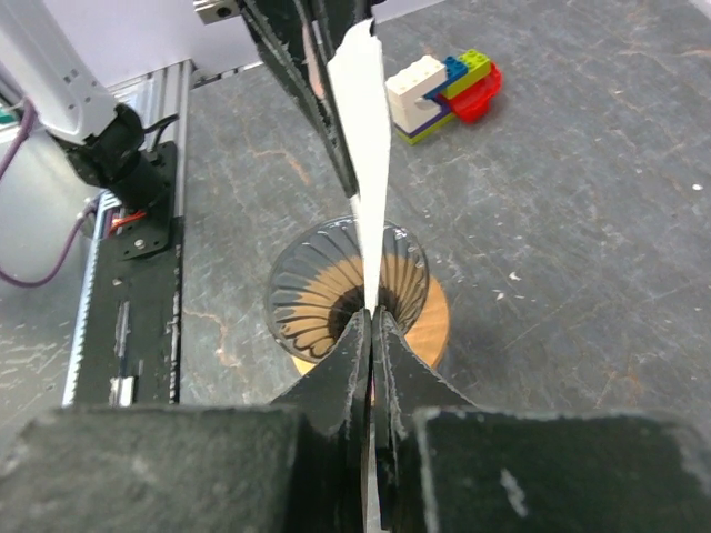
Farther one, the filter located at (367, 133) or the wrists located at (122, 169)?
The wrists.

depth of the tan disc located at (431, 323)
33.8cm.

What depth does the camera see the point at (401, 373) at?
9.3cm.

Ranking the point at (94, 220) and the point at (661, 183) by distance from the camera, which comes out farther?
The point at (94, 220).

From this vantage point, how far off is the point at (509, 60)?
62.1cm.

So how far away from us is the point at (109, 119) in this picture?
53.4cm.

